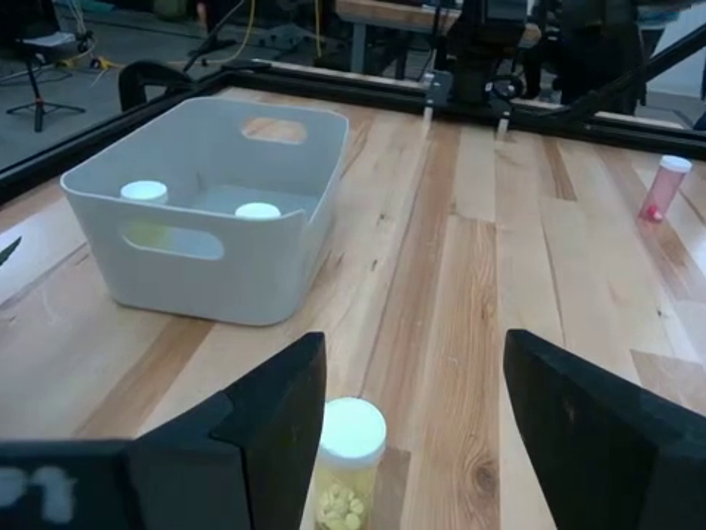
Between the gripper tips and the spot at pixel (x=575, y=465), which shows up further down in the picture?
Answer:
the spot at pixel (x=575, y=465)
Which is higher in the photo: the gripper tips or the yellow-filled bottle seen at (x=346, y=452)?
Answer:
the gripper tips
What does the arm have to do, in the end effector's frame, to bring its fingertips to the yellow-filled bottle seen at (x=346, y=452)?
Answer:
2.2 centimeters left; 6.8 centimeters down; 4.6 centimeters forward
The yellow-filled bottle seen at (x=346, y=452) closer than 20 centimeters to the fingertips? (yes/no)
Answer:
yes
